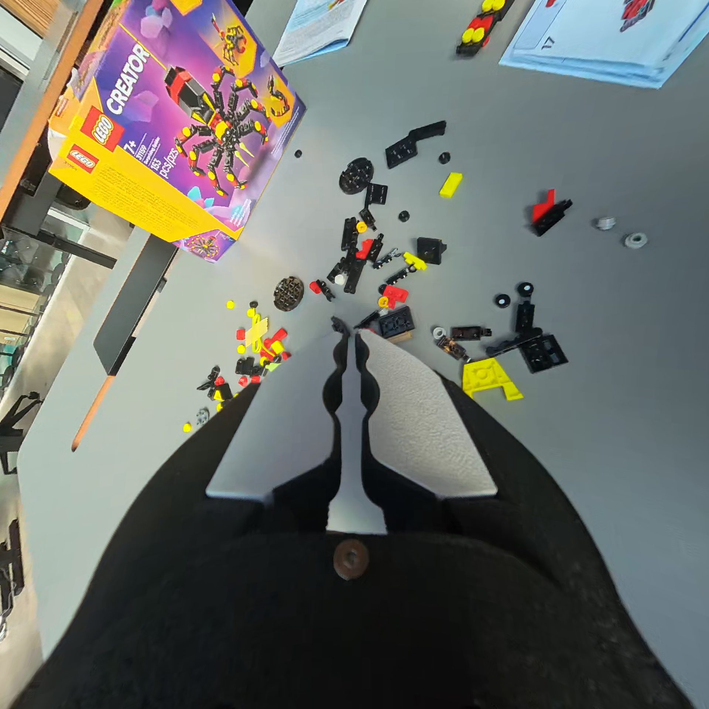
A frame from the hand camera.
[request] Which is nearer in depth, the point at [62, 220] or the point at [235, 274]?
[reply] point at [235, 274]
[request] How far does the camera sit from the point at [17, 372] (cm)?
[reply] 309.8
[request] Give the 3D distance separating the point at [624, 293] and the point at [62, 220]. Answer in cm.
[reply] 403.7
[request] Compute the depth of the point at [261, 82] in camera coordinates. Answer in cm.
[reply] 27.0
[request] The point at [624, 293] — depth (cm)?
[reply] 14.6
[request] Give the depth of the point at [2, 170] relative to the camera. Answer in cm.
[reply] 113.5
